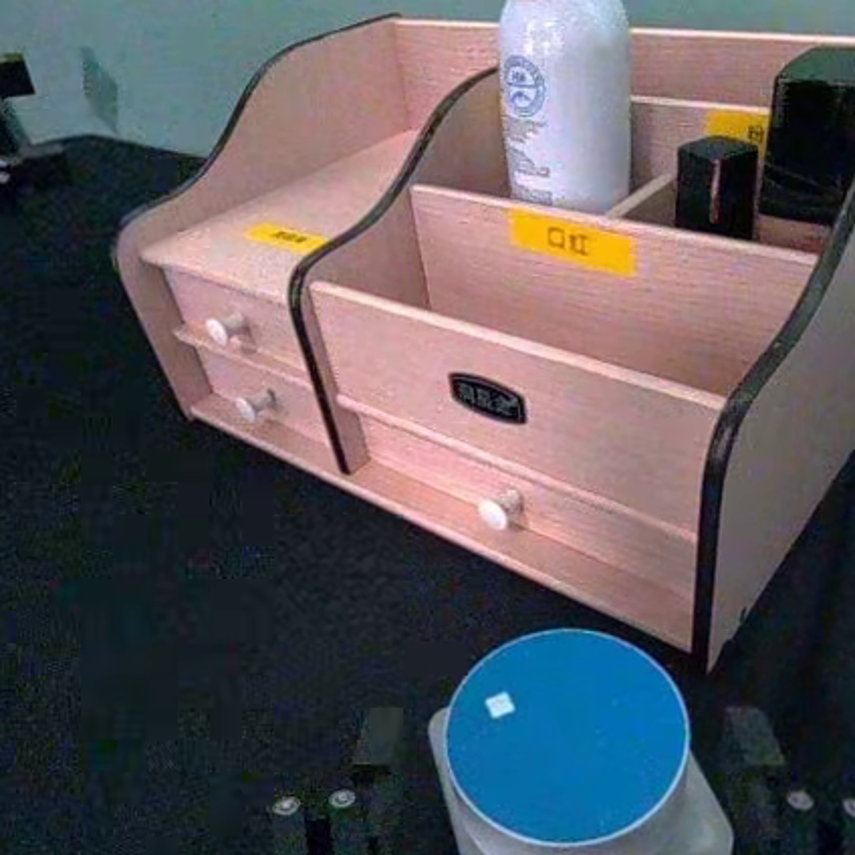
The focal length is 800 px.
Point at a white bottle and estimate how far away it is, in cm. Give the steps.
Pixel: (565, 47)
Opposite edges: (503, 105), (630, 105)
Apparent size = 630 - 503 = 127 px
Actual size ≈ 4.3 cm
Distance = focal length · actual size / apparent size = 800 · 4.3 / 127 = 27.1 cm
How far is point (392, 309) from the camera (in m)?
0.259
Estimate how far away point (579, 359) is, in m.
0.224
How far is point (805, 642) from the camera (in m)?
0.251
